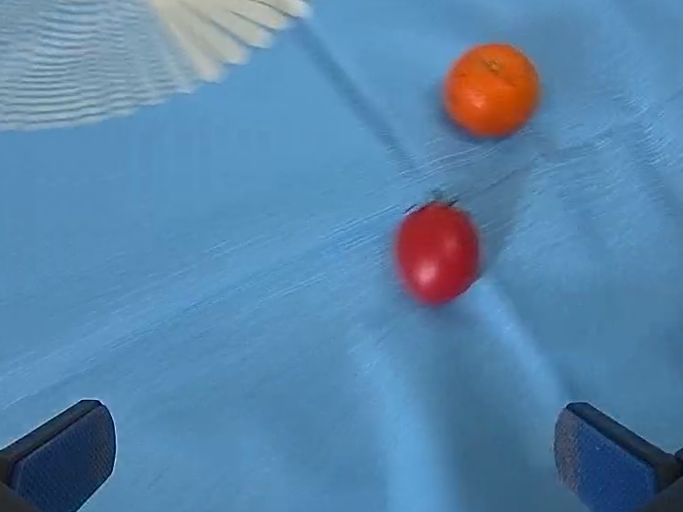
the red tomato near 436,251 width:
29 millimetres
width (the small orange near 491,89):
39 millimetres
sensor-to-blue cloth near 86,274 distance:
244 millimetres
measured depth of the small orange near 491,89:
250 millimetres
